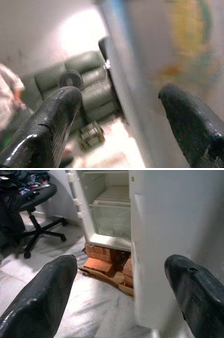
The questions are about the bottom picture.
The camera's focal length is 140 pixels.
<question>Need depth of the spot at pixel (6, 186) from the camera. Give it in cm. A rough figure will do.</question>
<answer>96</answer>
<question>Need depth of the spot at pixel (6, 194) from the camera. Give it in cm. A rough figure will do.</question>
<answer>96</answer>
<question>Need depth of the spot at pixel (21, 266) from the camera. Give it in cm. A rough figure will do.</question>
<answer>121</answer>
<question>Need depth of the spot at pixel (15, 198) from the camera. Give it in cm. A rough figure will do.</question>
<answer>99</answer>
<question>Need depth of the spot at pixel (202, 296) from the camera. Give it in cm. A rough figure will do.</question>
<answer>6</answer>
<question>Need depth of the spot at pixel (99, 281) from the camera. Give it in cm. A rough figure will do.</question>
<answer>101</answer>
